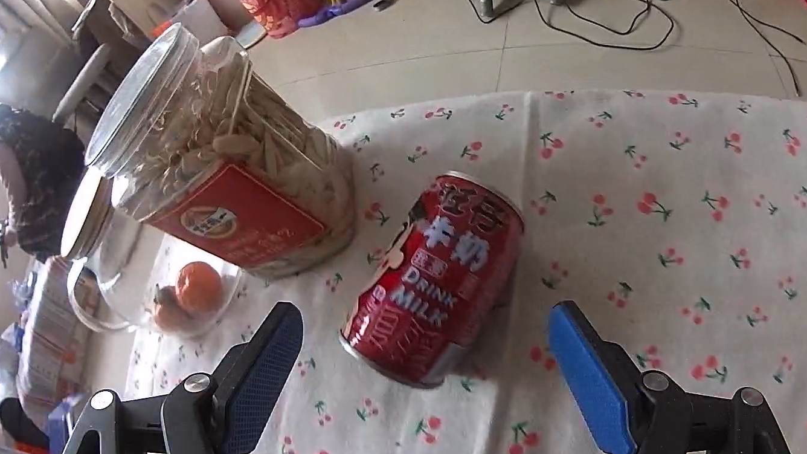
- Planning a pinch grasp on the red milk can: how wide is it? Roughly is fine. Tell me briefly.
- Best guess: 5cm.
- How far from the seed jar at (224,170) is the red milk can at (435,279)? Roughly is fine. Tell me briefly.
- About 10cm, straight-line.
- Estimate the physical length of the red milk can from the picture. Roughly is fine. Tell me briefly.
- Around 8cm long.
